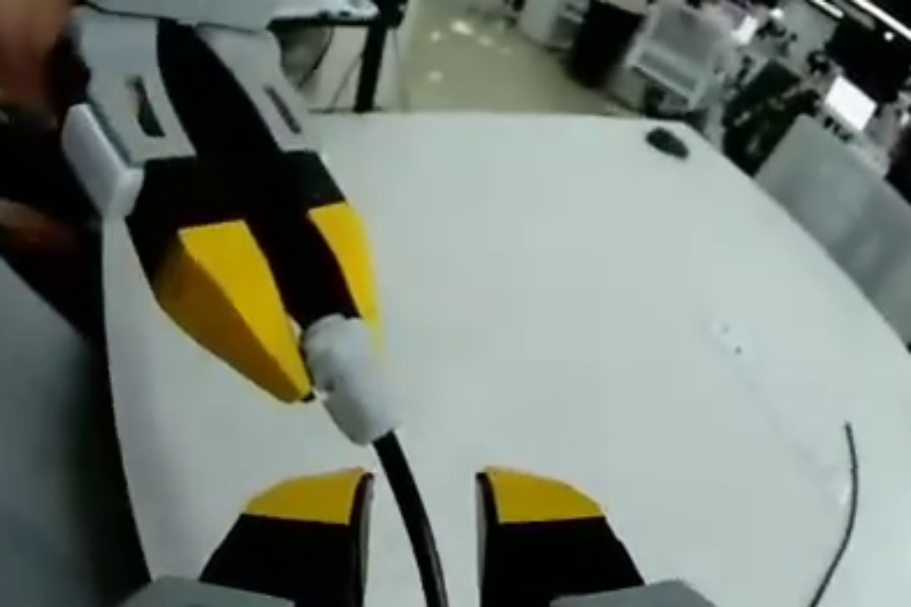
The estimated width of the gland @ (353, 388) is 17 mm.
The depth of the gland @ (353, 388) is 119 mm.
